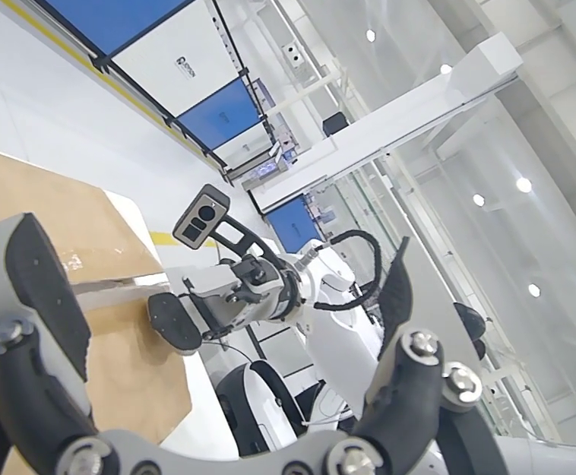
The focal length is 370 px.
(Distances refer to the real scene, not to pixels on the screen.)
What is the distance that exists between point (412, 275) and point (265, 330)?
3.345 metres

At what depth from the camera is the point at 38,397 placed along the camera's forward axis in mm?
64

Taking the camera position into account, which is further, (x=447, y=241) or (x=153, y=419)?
(x=447, y=241)

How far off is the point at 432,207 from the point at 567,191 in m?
2.407

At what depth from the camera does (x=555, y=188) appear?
5.288 meters

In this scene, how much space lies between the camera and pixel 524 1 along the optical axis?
15.035 ft

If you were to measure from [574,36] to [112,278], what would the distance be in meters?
5.961

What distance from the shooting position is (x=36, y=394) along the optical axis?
0.064 m

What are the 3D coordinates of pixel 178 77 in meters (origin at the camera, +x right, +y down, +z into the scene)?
(-1.115, -1.670, 3.583)

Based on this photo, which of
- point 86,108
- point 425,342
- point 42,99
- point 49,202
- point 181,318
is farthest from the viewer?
point 86,108

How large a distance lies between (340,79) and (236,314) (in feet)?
23.671

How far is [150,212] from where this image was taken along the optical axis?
259.6 cm

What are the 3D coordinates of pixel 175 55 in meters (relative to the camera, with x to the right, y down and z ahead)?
(-1.046, -1.745, 3.253)

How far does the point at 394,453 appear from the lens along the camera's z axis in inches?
2.71

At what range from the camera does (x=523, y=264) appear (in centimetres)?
645.1

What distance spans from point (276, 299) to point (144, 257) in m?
0.148

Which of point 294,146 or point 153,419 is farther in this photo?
point 294,146

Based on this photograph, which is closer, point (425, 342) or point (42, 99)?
point (425, 342)

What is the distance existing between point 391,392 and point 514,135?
645.5cm

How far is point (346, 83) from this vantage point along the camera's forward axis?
6.754 metres

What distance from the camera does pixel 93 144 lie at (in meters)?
2.185

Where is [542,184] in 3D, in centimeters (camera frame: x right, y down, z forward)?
(345.8, -73.4, 548.1)

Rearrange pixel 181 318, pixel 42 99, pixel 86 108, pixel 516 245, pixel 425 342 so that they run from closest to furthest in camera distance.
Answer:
pixel 425 342, pixel 181 318, pixel 42 99, pixel 86 108, pixel 516 245
